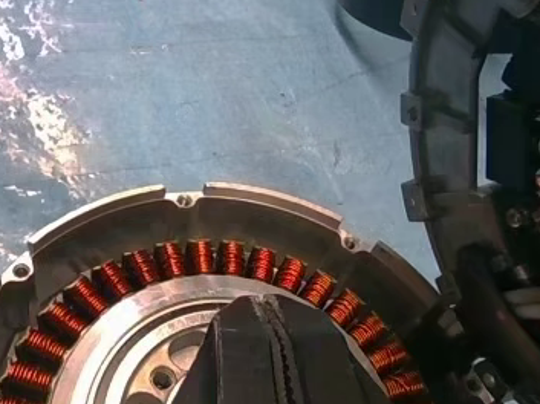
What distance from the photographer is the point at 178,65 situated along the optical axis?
0.188 metres

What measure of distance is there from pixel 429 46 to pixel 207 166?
3.13 inches

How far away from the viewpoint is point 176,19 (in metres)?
0.202

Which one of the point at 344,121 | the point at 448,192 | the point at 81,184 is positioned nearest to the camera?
the point at 448,192

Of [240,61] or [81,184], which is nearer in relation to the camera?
[81,184]

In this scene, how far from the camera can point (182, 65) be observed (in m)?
0.189

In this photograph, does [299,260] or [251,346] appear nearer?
[251,346]

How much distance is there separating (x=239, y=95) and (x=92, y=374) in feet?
0.359

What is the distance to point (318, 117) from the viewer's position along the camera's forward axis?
0.616ft

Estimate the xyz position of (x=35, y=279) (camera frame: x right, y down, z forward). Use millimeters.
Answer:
(-42, 14, 104)

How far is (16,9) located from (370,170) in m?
0.120

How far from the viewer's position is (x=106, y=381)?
0.098m

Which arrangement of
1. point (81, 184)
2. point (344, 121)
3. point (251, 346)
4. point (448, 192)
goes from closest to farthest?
1. point (251, 346)
2. point (448, 192)
3. point (81, 184)
4. point (344, 121)

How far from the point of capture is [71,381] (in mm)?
96

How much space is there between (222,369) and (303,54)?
150 mm

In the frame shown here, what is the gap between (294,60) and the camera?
20.1 cm

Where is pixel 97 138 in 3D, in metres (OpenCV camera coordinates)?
(-0.047, -0.017, 0.164)

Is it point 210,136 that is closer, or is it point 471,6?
point 471,6

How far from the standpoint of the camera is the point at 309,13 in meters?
0.219

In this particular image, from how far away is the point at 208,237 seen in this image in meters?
0.122

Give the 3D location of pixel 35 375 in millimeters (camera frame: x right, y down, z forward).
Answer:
(-39, 29, 96)
